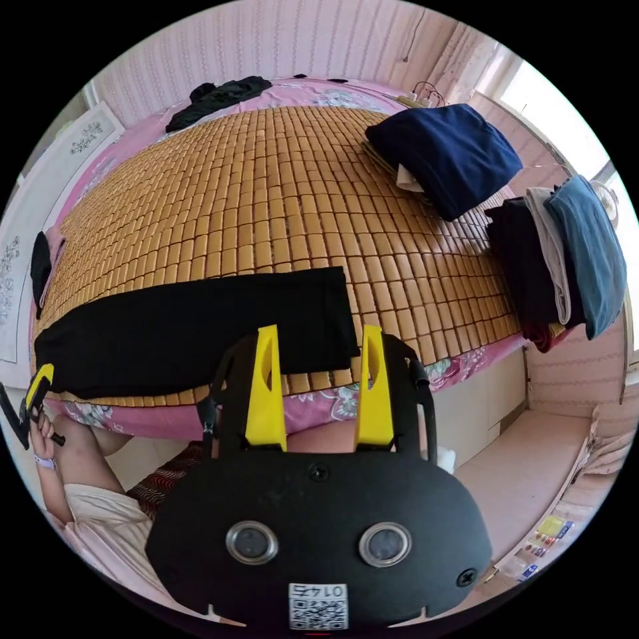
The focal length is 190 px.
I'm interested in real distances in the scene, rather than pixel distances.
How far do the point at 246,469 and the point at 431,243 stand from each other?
1.067 feet

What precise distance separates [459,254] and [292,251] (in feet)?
0.887

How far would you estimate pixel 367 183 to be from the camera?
257 mm

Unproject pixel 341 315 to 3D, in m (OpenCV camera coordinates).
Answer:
(0.023, -0.010, 0.206)

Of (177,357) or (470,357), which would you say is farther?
(470,357)

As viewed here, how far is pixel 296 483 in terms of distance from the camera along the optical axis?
41 millimetres

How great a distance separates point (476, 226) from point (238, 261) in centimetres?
44.4

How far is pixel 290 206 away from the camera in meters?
0.233

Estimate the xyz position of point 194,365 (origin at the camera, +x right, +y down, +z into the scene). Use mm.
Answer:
(-144, 46, 182)

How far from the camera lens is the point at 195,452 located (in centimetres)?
40.9

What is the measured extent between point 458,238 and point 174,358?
46.6 centimetres

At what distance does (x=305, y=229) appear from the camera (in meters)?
0.228

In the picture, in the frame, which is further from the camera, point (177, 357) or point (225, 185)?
point (225, 185)

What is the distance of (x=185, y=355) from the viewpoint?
0.599 feet

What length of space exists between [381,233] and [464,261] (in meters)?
0.157

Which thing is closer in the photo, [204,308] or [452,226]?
[204,308]

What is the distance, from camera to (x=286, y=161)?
0.852 feet

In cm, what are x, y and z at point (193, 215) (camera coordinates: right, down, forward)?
(-20.2, -17.2, 22.5)

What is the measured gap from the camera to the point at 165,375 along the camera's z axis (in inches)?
6.90

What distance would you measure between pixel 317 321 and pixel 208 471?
17.2cm

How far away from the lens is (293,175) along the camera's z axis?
0.252 metres
